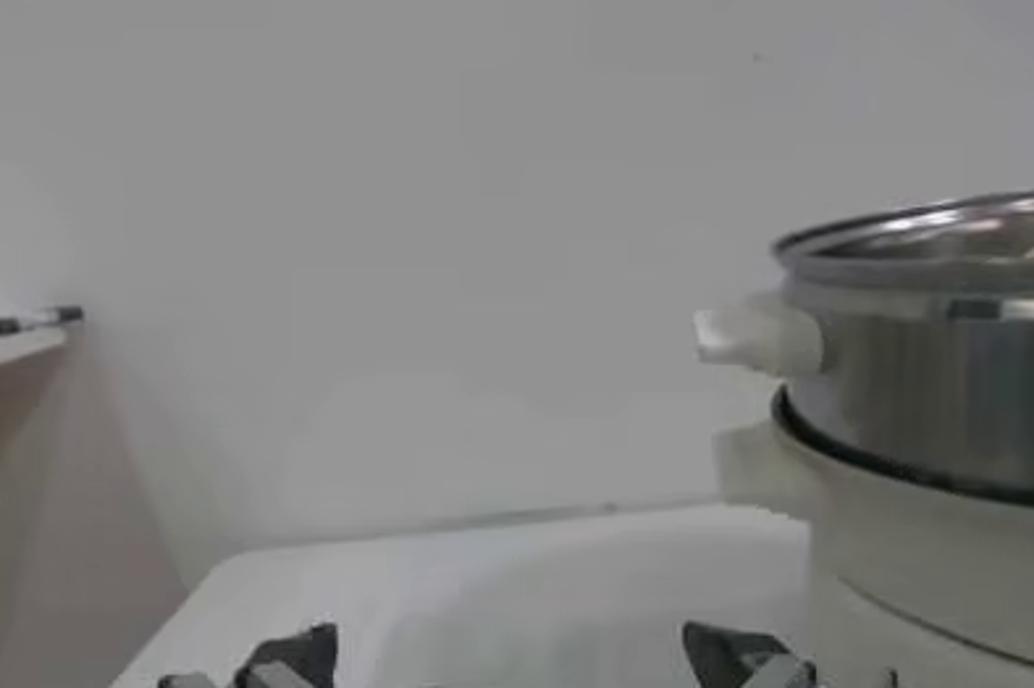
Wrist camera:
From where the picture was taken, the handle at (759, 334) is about 33.2 centimeters away.
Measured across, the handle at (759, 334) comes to 4.9 centimeters.
